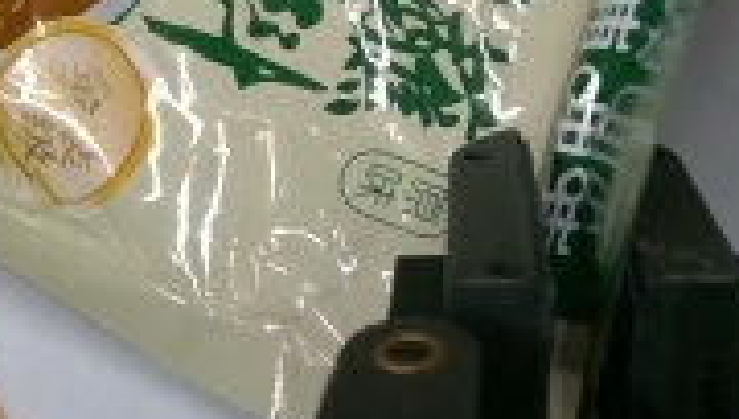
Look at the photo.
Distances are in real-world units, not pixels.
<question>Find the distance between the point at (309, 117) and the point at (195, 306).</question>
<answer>Approximately 3.0 centimetres.</answer>
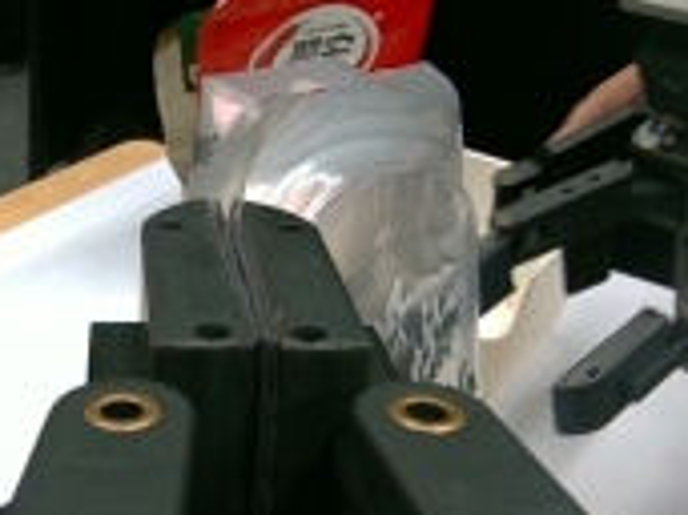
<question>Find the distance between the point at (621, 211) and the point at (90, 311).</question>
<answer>Approximately 33.4 centimetres.</answer>
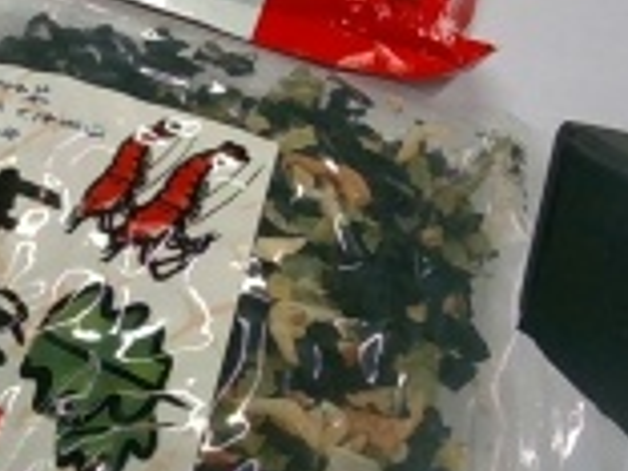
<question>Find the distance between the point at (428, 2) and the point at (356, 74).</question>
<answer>Approximately 2.9 centimetres.</answer>
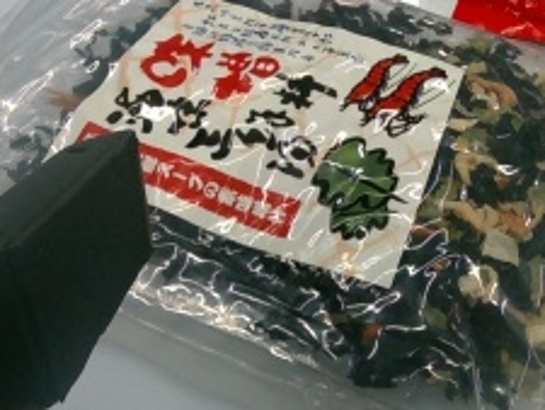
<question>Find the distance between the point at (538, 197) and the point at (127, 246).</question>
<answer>Approximately 13.5 centimetres.</answer>
